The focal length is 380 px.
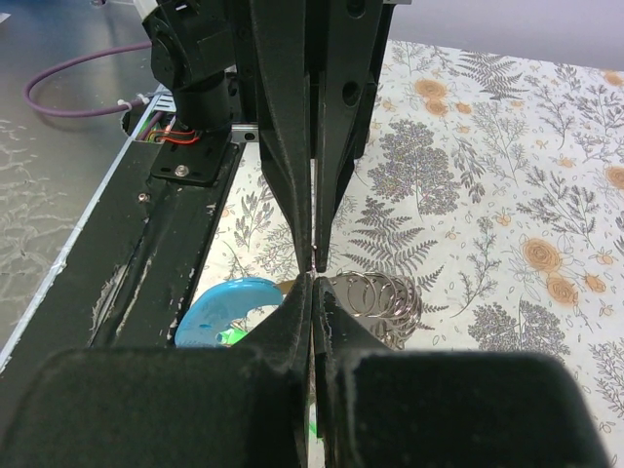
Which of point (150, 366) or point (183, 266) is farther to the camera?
point (183, 266)

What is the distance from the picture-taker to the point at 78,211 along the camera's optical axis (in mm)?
383

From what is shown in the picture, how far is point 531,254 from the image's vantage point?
38.9 cm

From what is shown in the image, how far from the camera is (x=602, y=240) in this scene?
405 mm

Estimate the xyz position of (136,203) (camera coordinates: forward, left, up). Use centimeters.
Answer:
(39.0, 18.3, 3.6)

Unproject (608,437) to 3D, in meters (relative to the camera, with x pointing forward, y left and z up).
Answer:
(0.298, -0.231, -0.157)

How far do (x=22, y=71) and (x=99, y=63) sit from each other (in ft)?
0.309

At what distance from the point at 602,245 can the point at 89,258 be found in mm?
517

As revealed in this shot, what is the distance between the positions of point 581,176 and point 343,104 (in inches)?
16.80

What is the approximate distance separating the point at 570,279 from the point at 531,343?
90mm

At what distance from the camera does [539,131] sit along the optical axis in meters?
0.499

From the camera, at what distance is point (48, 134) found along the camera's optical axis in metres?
0.439

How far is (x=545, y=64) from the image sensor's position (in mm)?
589

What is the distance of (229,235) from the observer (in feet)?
1.247

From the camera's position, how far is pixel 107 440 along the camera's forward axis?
3.0 centimetres

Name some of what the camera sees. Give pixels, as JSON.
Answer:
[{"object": "keyring", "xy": [375, 295]}]

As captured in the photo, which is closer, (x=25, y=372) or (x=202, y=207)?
(x=25, y=372)

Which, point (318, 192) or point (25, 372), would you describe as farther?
point (25, 372)
